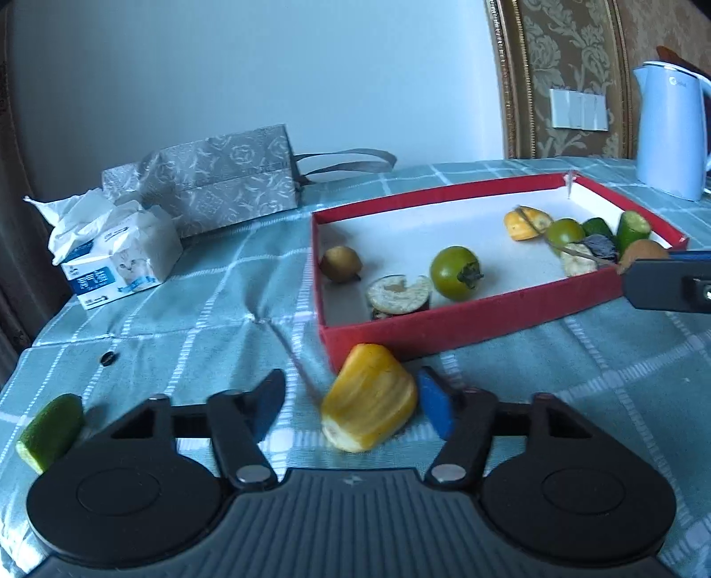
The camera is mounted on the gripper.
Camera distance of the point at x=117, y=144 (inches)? 23.7 in
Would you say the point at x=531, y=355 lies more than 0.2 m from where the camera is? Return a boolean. False
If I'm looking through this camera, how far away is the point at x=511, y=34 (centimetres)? 44.4 cm
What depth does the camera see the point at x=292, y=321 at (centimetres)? 23.1 cm
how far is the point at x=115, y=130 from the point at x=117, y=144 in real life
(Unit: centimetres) 3.8 cm
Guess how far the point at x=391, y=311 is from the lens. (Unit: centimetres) 16.5 cm
